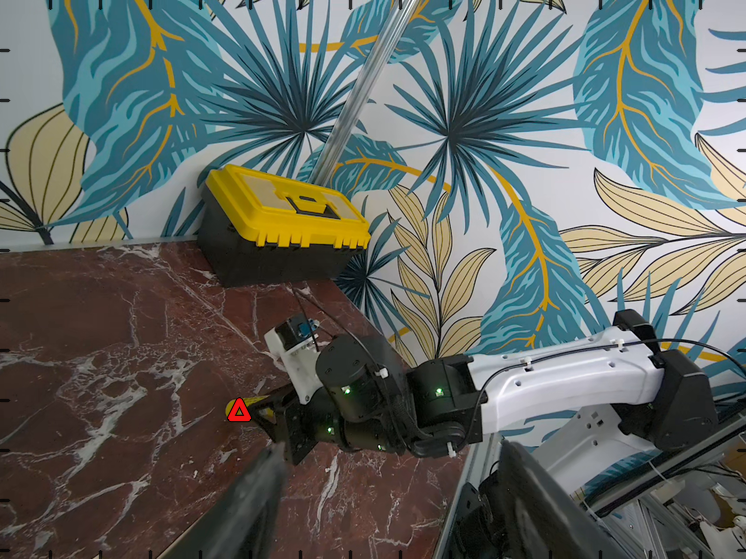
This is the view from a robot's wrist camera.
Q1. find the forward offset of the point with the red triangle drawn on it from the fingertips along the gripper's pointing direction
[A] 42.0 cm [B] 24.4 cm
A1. [B] 24.4 cm

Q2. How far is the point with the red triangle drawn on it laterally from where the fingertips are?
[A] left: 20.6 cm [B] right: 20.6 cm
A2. [A] left: 20.6 cm

